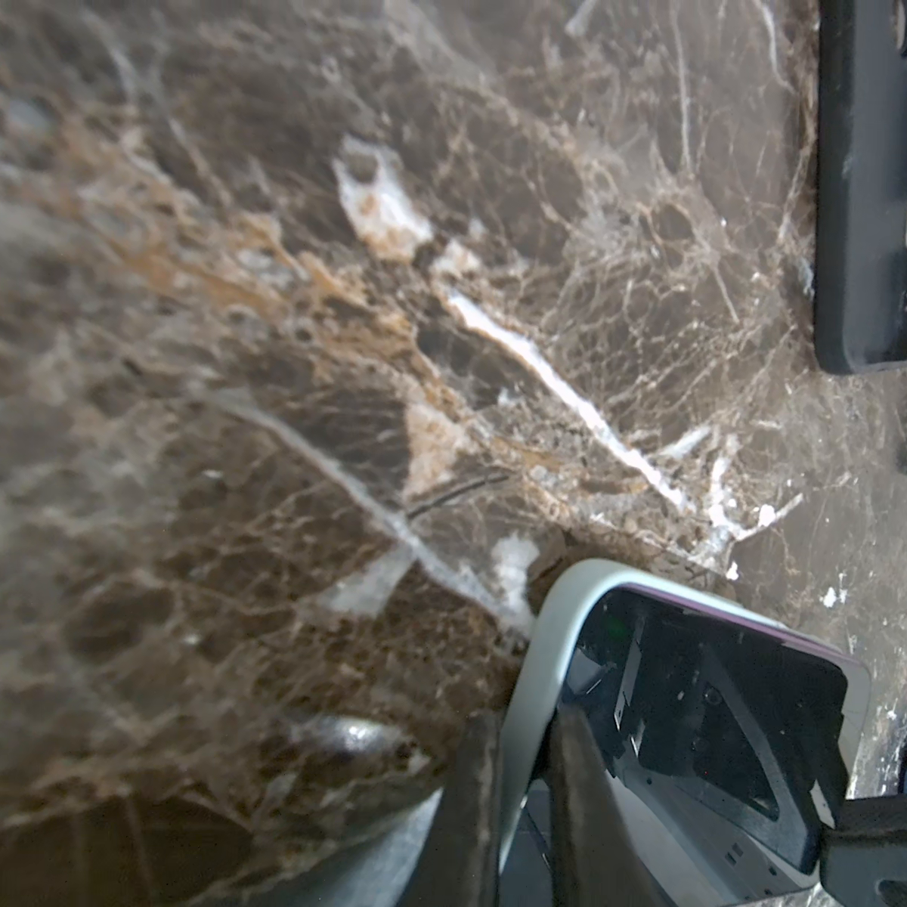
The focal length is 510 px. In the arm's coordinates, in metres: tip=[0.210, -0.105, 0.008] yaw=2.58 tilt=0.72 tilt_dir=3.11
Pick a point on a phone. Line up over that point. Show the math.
Phone: at (722, 704)
Where the gripper would land: (517, 746)
Error right in the image ≈ 0.063 m
Error up in the image ≈ -0.014 m, after correcting for the viewing angle (in raw pixels, the point is above the landing spot)
Image right, in the arm's axes = (cos(yaw), sin(yaw)) = (cos(2.58), sin(2.58)) = (-0.846, 0.533)
Image up, in the arm's axes = (-sin(yaw), cos(yaw)) = (-0.533, -0.846)
Move = error right · image right + error up · image up = 0.063 · (-0.846, 0.533) + (-0.014) · (-0.533, -0.846) = (-0.046, 0.045) m
Target = tip + move = (0.210, -0.105) + (-0.046, 0.045) = (0.164, -0.060) m
Length of the move = √((-0.046)² + 0.045²) = 0.064 m
Lined up before moving (within 0.02 m)? 0.064 ≥ 0.02, so no
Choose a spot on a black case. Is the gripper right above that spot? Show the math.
Black case: at (878, 80)
Where the gripper would land: (517, 746)
Error right in the image ≈ 0.164 m
Error up in the image ≈ 0.161 m
Image right, in the arm's axes = (cos(yaw), sin(yaw)) = (cos(2.58), sin(2.58)) = (-0.846, 0.533)
Image up, in the arm's axes = (-sin(yaw), cos(yaw)) = (-0.533, -0.846)
Move = error right · image right + error up · image up = 0.164 · (-0.846, 0.533) + 0.161 · (-0.533, -0.846) = (-0.225, -0.049) m
Target = tip + move = (0.210, -0.105) + (-0.225, -0.049) = (-0.015, -0.154) m
Length of the move = √((-0.225)² + (-0.049)²) = 0.230 m
Lined up (within 0.02 m)? 0.230 ≥ 0.02, so no
